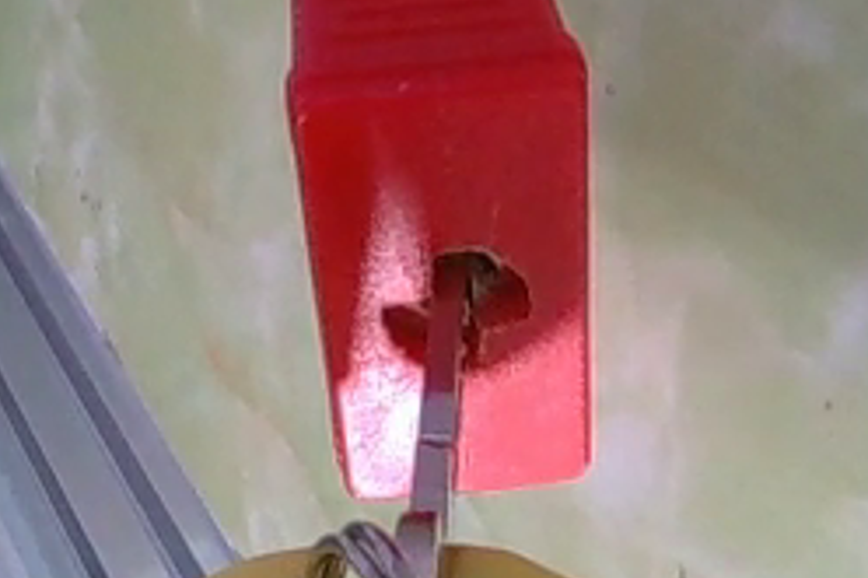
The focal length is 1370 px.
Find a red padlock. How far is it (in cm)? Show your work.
Location: (439, 134)
Endpoints: (296, 148), (590, 143)
Size in pixels = √((590 − 296)² + (148 − 143)²) = 294 px
Actual size ≈ 2.0 cm
Distance from the camera = focal length × actual size ÷ size in pixels = 1370 × 2.0 ÷ 294 = 9.3 cm
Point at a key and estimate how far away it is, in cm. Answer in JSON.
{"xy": [432, 397], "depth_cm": 9.3}
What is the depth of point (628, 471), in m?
0.147
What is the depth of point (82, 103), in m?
0.252
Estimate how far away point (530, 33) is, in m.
0.095
